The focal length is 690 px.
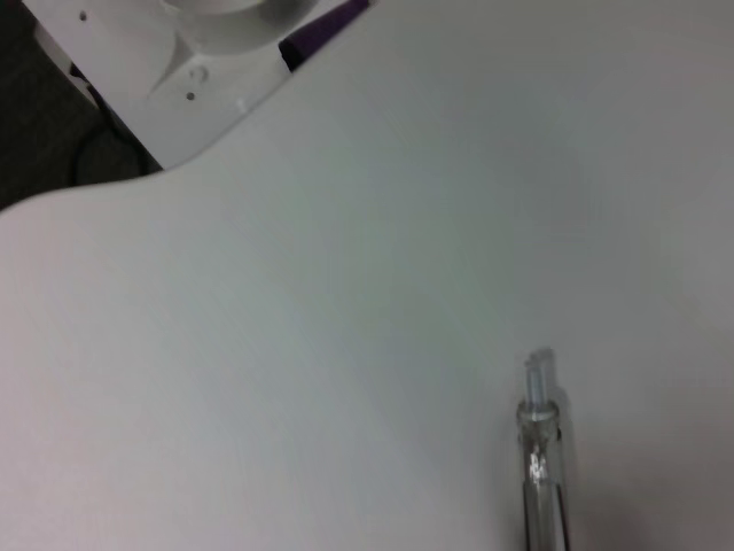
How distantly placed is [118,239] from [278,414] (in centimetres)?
6.8

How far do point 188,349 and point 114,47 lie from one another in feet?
2.051

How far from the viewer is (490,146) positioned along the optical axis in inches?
7.79

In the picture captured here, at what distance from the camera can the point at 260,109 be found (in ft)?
0.658

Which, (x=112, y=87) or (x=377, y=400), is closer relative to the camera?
(x=377, y=400)

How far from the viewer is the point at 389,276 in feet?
0.648

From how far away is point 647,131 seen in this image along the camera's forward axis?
19.6cm

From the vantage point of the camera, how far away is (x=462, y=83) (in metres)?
0.199

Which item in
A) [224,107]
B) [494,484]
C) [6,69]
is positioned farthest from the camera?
[6,69]

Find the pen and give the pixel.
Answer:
[539, 459]

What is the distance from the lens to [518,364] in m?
0.195

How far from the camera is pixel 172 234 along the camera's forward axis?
0.200 meters

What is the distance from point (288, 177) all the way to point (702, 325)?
0.403 feet

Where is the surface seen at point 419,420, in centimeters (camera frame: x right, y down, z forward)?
(1.3, 4.0, 19.6)

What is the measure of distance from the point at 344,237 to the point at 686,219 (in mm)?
95

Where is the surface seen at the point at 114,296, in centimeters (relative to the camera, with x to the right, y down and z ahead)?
(-7.5, 0.6, 20.0)

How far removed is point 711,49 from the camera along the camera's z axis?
19.6cm

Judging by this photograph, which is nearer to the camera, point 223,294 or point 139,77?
point 223,294
